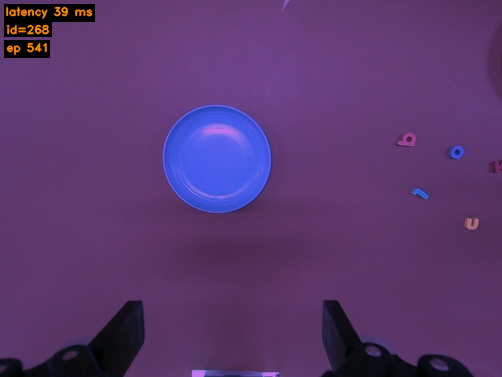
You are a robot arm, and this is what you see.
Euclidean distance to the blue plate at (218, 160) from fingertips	43 centimeters.
